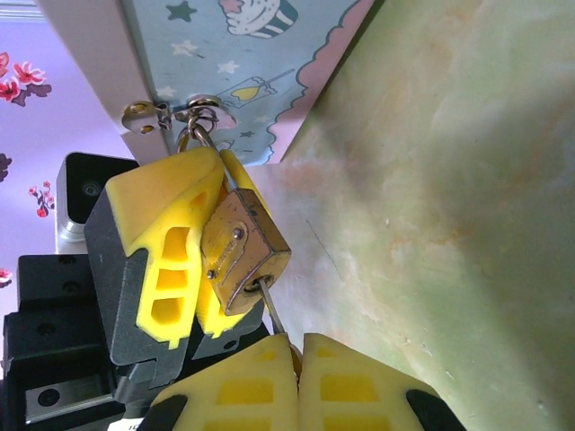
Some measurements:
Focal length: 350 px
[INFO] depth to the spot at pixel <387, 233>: 107mm
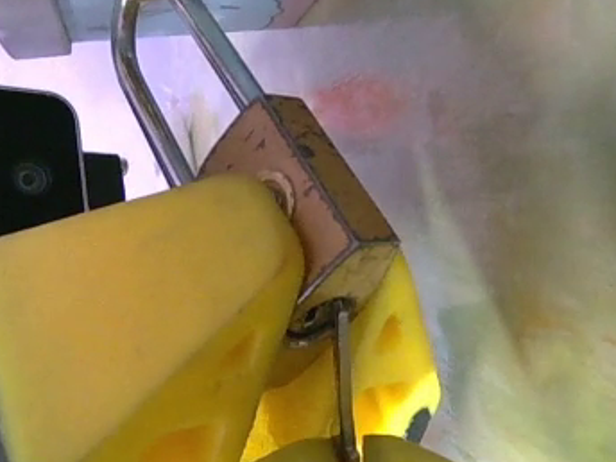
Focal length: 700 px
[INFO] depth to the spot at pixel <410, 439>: 110mm
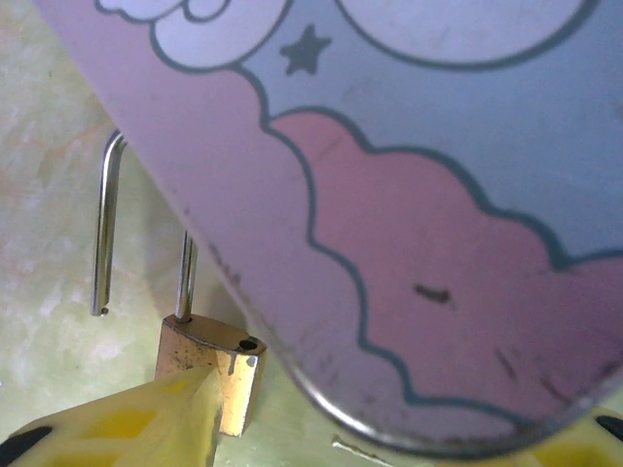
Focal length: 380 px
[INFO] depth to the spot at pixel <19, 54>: 210mm
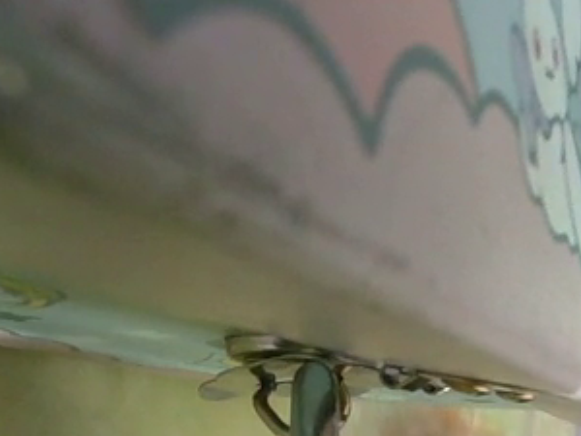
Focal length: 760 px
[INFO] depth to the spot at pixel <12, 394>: 106mm
